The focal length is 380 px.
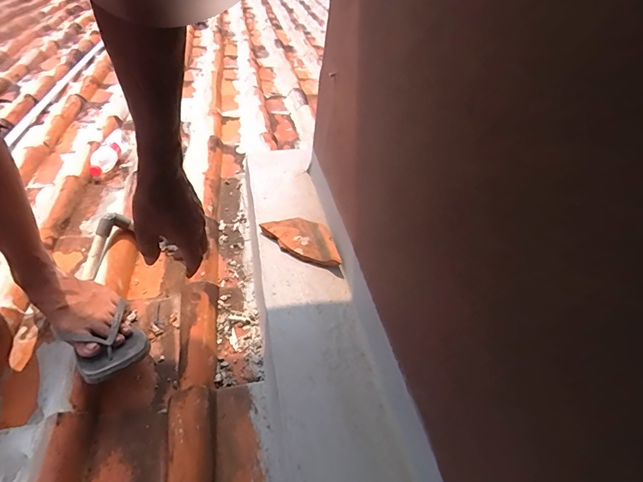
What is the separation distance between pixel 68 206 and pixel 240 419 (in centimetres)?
74.6

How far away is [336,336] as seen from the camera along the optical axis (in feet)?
1.993

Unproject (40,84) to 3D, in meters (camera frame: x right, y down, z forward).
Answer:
(-1.288, -0.717, 1.694)

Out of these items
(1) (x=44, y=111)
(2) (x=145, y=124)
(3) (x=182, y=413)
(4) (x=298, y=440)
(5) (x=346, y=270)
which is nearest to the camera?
(2) (x=145, y=124)

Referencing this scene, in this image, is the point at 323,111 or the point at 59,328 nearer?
the point at 59,328

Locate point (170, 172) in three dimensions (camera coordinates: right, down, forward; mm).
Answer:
(-183, -82, 454)

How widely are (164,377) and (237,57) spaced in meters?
1.980

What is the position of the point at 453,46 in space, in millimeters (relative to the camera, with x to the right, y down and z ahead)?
(94, -140, 282)

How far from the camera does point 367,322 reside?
61.2 centimetres

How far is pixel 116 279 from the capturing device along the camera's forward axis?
0.778 m

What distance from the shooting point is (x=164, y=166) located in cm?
44.8

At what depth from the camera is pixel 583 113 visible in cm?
19.7

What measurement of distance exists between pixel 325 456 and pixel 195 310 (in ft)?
1.178

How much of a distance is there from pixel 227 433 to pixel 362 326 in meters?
0.257

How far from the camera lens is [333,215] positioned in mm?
756

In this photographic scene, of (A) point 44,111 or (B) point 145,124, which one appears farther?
(A) point 44,111

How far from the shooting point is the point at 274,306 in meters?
0.652

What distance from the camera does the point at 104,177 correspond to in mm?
1109

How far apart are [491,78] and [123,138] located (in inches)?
49.79

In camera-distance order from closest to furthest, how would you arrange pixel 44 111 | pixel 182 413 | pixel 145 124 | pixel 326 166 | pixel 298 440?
1. pixel 145 124
2. pixel 298 440
3. pixel 182 413
4. pixel 326 166
5. pixel 44 111

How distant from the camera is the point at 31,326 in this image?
27.38 inches

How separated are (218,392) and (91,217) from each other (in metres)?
0.641

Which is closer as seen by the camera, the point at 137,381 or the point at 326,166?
the point at 137,381
